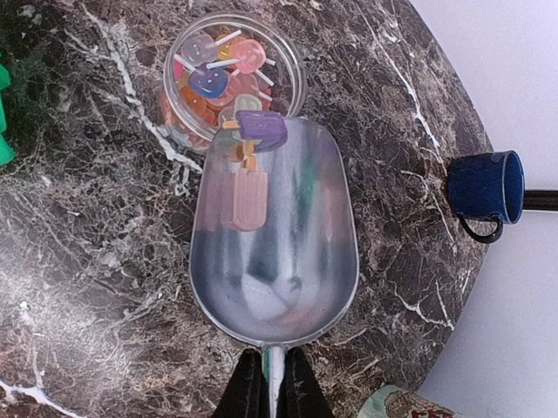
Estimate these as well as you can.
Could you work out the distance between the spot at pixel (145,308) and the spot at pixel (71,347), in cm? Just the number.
6.6
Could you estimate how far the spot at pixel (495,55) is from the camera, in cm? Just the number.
31.0
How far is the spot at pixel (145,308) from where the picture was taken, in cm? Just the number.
19.0
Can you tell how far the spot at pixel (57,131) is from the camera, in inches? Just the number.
6.3
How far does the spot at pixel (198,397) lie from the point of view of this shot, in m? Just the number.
0.207
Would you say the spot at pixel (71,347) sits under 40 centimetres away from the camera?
yes
